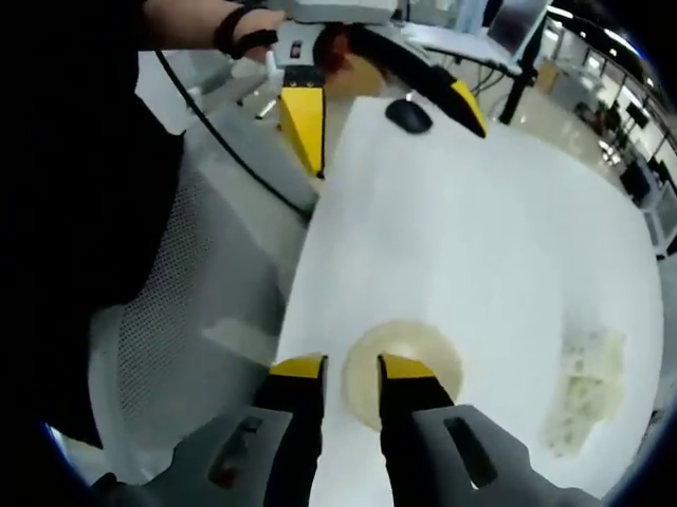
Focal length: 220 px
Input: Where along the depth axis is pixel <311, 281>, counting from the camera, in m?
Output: Around 0.237m.
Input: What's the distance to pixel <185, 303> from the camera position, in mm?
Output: Around 151mm.
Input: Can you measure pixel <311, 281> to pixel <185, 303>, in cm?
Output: Around 13.1cm.
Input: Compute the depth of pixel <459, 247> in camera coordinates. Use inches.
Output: Around 9.6in.
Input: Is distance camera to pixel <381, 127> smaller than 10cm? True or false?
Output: False.
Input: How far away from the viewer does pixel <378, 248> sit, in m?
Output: Around 0.248m.
